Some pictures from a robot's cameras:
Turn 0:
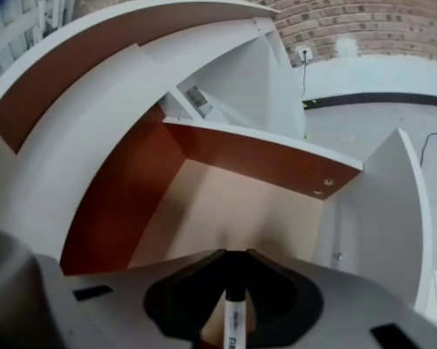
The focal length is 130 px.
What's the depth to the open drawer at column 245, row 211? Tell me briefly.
Looks like 8in.
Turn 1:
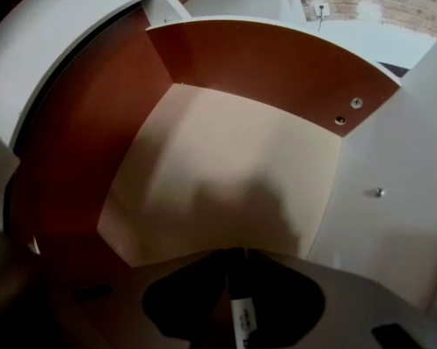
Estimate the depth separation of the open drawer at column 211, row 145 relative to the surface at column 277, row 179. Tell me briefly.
Around 1in deeper.
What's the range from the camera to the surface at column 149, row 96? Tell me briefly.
I'd say 6in.
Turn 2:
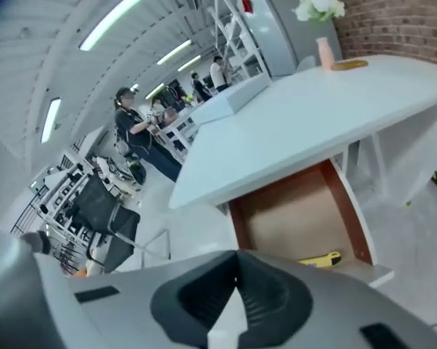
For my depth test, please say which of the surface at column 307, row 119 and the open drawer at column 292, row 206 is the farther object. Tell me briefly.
The open drawer at column 292, row 206, I'd say.
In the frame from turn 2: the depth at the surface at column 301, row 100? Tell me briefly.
10in from the camera.
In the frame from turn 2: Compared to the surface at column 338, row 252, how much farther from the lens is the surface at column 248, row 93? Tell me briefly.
Depth difference is 9in.
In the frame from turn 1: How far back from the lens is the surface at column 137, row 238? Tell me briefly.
Estimated at 5in.
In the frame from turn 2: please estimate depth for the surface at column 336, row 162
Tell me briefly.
About 9in from the camera.
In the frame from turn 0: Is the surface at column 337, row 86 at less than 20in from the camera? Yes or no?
no
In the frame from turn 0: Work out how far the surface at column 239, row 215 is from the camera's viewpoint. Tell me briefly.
Somewhere near 8in.
